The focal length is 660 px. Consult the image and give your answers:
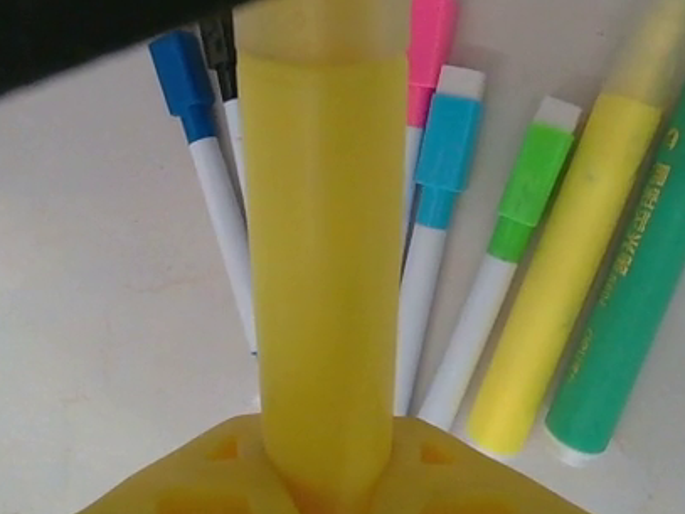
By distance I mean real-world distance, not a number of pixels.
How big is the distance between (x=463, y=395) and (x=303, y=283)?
5.03 inches

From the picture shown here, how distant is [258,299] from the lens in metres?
0.071

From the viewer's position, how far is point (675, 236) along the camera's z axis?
151 mm

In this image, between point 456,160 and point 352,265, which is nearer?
point 352,265

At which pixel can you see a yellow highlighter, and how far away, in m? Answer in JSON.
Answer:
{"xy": [576, 282], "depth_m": 0.162}

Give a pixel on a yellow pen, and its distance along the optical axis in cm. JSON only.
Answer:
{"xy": [323, 240], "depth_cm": 6.4}

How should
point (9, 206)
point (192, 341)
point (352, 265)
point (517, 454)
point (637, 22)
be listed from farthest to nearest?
point (9, 206) → point (192, 341) → point (517, 454) → point (637, 22) → point (352, 265)

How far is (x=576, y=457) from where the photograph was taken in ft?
0.546

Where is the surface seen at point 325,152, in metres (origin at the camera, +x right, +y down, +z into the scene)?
(-0.002, -0.010, 0.061)

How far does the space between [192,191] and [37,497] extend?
0.144 metres

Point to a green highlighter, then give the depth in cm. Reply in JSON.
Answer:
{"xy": [660, 265], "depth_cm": 15.3}

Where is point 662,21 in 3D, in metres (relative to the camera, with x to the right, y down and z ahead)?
(0.076, -0.056, 0.156)

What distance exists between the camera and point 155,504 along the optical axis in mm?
69

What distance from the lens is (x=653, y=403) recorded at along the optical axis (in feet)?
0.555

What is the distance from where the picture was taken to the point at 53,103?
0.234 m

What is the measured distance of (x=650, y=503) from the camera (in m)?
0.173

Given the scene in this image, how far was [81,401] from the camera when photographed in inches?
9.68

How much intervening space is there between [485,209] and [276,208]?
123mm

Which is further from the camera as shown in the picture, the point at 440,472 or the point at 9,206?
the point at 9,206

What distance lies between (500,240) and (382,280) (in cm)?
10.8
